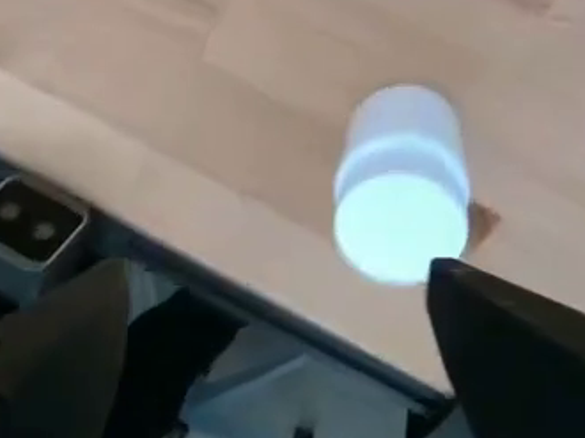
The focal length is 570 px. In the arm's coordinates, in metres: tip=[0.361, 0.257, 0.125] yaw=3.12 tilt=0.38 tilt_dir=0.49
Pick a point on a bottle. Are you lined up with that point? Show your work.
Bottle: pixel (401, 187)
Going straight down, the gripper lands at: (359, 69)
Error right in the picture: about 0.020 m
Error up in the picture: about -0.006 m
Picture right, in the arm's axes = (cos(yaw), sin(yaw)) = (cos(3.12), sin(3.12)) = (-1.000, 0.022)
Picture up, in the arm's axes = (-sin(yaw), cos(yaw)) = (-0.022, -1.000)
Move = error right * picture right + error up * picture up = 0.020 * (-1.000, 0.022) + (-0.006) * (-0.022, -1.000) = (-0.020, 0.006) m
Goal = tip + move = (0.361, 0.257) + (-0.020, 0.006) = (0.341, 0.263) m
Length of the move = sqrt((-0.020)^2 + 0.006^2) = 0.021 m
Lined up (within 0.02 m)? 0.021 >= 0.02, so no
